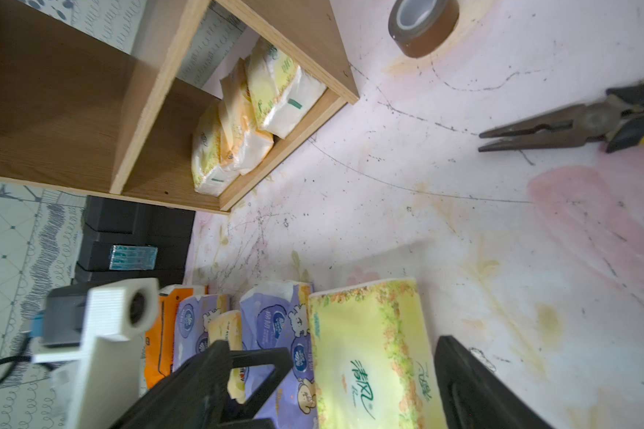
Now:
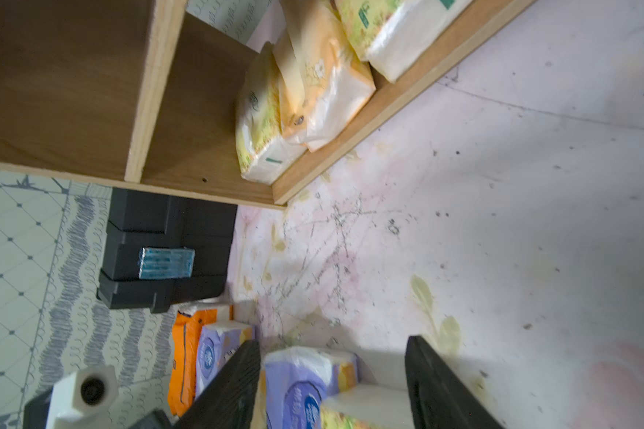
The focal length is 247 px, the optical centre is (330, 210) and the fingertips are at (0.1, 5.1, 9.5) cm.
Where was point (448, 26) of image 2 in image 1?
[305, 114]
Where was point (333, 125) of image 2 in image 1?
[252, 160]
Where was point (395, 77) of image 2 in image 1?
[284, 136]
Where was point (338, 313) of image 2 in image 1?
[257, 281]
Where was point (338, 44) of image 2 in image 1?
[247, 118]
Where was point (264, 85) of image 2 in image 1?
[210, 130]
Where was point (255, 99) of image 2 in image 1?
[205, 138]
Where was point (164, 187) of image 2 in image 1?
[137, 198]
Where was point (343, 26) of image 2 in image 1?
[252, 107]
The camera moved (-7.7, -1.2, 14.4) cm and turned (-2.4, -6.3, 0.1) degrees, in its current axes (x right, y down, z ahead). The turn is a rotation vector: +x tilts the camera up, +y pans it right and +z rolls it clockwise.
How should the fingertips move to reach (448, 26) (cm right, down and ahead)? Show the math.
Match in image 1: (305, 114)
Lens distortion: small
Without the rotation = (305, 114) rotated by (2.4, 6.3, -0.1) degrees = (332, 102)
Shift in x = 332 − 448 = -116 px
Pixels from centre = 332 − 330 = 2 px
Depth = (focal length × move right − pixels from centre × move ahead) / shift = (247 × (-7.7) − 2 × 14.4) / (-116) = (-1901.9 − 28.8) / (-116) = -1930.7 / (-116) = 16.6 cm
Right of the camera ≈ 8.0 cm
Down from the camera ≈ -11.6 cm
Offset = (right, down, depth) − fingertips = (8.0, -11.6, 16.6) − (0.1, 5.1, 9.5) = (7.9, -16.7, 7.1) cm
Is that point where the fingertips would close? no
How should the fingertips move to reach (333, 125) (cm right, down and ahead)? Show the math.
Match in image 1: (252, 160)
Lens distortion: small
Without the rotation = (252, 160) rotated by (2.4, 6.3, -0.1) degrees = (280, 151)
Shift in x = 280 − 333 = -53 px
Pixels from centre = 280 − 330 = -50 px
Depth = (focal length × move right − pixels from centre × move ahead) / shift = (247 × (-7.7) − (-50) × 14.4) / (-53) = (-1901.9 − (-720)) / (-53) = -1181.9 / (-53) = 22.3 cm
Right of the camera ≈ 0.3 cm
Down from the camera ≈ -7.2 cm
Offset = (right, down, depth) − fingertips = (0.3, -7.2, 22.3) − (0.1, 5.1, 9.5) = (0.2, -12.3, 12.8) cm
Is that point where the fingertips would close? no
